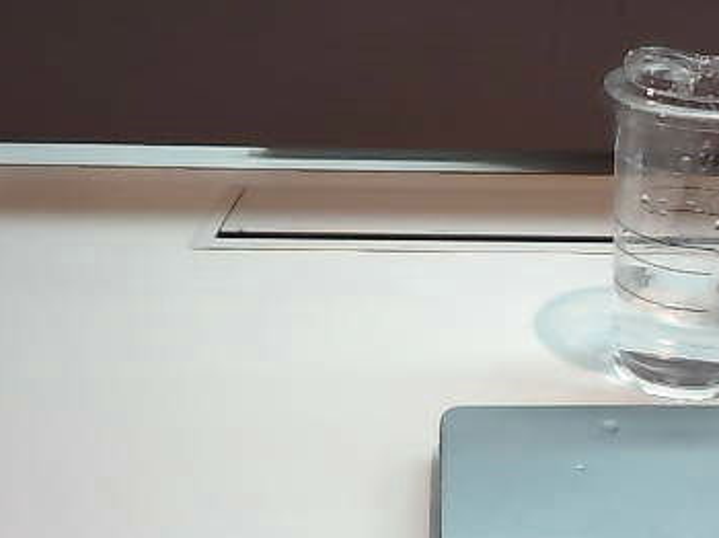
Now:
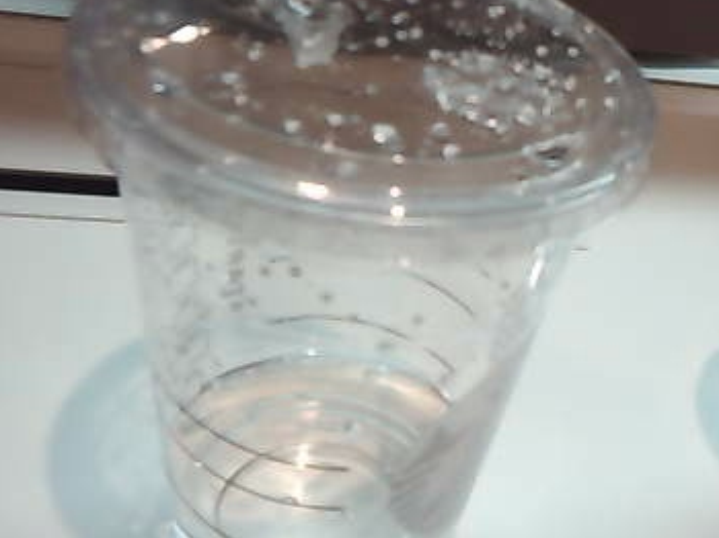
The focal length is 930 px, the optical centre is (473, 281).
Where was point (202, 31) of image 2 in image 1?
[643, 87]
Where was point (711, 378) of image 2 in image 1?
out of view
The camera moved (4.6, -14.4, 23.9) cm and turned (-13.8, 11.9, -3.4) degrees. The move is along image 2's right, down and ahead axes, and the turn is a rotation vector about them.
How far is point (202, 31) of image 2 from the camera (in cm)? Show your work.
Same point in image 1: (643, 87)
Lens distortion: small
With the camera's turn undone = (643, 87) rotated by (13.8, -11.9, 3.4) degrees = (472, -153)
Parallax in x = 472 - 202 = 270 px
Pixels from centre = 472 - 473 = -1 px
Depth = (focal length * move right - pixels from centre * move ahead) / parallax = (930 * 4.6 - (-1) * 23.9) / 270 = (4278 - (-23.9)) / 270 = 4301.9 / 270 = 15.9 cm
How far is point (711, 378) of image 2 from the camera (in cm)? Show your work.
Same point in image 1: out of view, so can't triangulate
Depth: about 33.5 cm
